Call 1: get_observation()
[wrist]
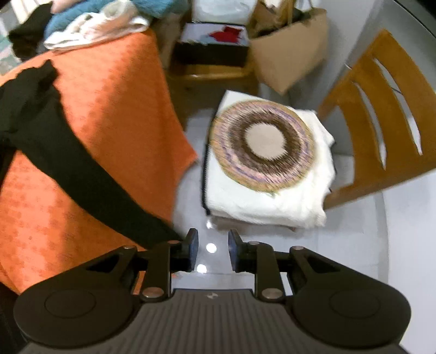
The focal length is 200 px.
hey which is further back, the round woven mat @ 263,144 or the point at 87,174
the round woven mat @ 263,144
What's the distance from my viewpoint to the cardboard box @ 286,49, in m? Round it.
0.54 m
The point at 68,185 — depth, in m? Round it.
0.23 m
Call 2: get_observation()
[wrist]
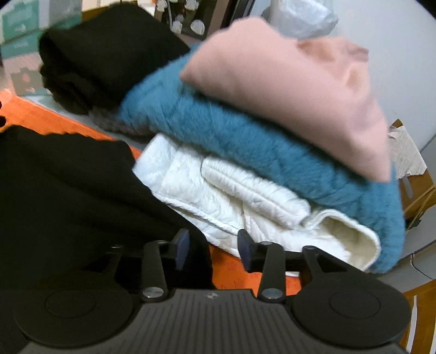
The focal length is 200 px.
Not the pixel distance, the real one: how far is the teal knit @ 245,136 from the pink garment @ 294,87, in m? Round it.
0.06 m
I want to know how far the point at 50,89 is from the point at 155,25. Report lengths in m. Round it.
0.21 m
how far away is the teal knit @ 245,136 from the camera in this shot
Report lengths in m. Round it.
0.16 m
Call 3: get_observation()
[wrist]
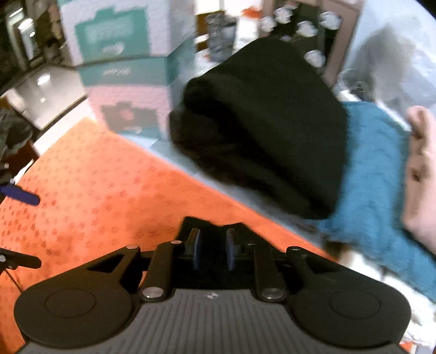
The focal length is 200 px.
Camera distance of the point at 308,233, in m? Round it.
0.25 m
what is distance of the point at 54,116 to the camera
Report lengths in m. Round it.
1.60 m
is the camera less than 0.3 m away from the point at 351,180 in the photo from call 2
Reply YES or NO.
YES
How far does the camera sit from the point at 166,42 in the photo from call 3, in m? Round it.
0.18 m
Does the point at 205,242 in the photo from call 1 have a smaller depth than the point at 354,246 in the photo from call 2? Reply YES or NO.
NO
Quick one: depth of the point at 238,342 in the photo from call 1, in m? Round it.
0.04 m
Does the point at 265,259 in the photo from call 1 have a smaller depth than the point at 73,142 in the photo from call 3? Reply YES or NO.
YES
